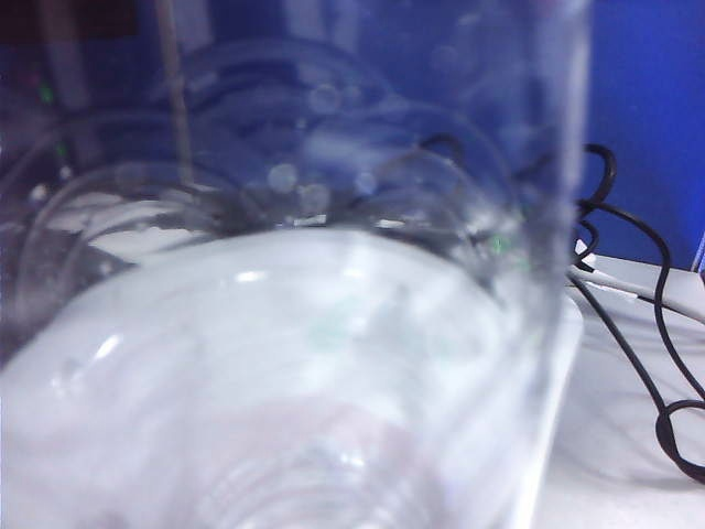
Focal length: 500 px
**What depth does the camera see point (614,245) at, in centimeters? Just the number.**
36.8

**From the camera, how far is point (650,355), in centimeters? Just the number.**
28.7

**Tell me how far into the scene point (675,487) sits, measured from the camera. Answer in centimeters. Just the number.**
22.0

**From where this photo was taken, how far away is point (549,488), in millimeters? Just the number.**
215

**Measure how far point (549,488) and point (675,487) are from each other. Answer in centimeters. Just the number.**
5.8

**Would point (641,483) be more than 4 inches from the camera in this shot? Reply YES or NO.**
YES

